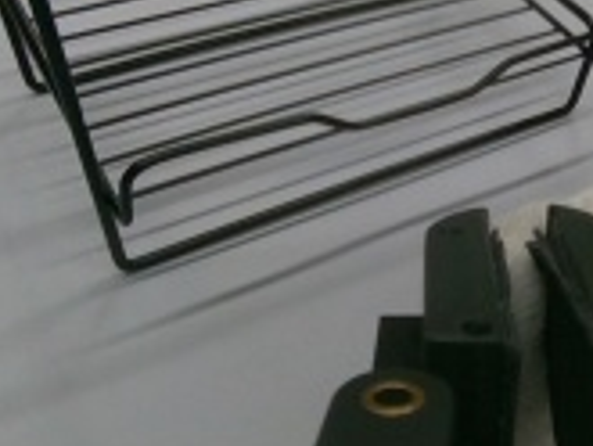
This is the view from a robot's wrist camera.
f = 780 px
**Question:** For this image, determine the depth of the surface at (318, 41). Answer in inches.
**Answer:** ~14.2 inches

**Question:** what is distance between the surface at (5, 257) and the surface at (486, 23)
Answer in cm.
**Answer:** ~24.0 centimeters

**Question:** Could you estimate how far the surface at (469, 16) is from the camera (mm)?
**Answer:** ~380 millimeters

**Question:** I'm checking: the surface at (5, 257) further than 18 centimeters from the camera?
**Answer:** yep

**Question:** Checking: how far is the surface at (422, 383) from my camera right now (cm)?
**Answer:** ~7.1 centimeters

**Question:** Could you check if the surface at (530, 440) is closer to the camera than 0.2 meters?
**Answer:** yep

